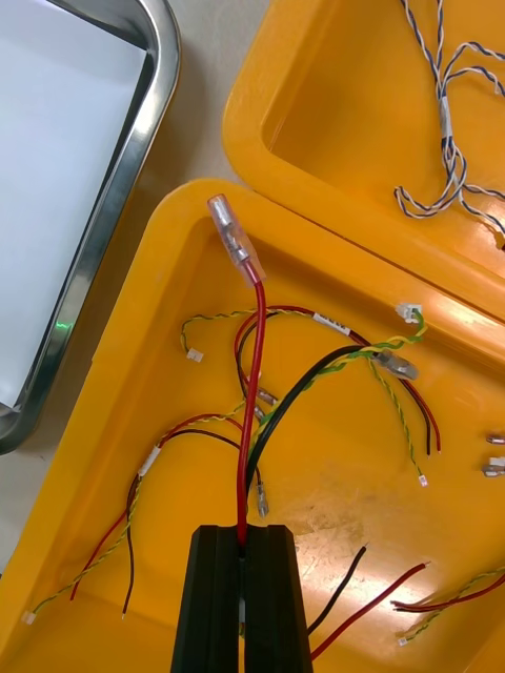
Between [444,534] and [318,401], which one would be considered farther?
[444,534]

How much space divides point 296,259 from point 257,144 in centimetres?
4.7

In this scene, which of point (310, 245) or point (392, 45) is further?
point (392, 45)

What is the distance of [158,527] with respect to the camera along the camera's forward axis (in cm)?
27.5

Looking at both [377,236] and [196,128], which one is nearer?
[377,236]

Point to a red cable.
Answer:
[249, 410]

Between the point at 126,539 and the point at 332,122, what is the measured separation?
286mm

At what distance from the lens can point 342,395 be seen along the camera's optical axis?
0.25 metres

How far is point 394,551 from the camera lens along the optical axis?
279mm

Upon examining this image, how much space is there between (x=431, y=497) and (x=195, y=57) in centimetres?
29.5

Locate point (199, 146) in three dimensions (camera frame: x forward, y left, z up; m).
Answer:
(0.221, 0.024, 0.102)

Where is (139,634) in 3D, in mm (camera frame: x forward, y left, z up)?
(283, 72, -206)

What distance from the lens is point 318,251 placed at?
16.8cm

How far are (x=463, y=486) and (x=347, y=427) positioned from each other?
0.291 feet

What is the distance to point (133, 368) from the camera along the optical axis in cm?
18.4

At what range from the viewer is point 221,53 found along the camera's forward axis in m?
0.21

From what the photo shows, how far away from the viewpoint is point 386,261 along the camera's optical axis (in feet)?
0.56

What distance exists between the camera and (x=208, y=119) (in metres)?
0.22
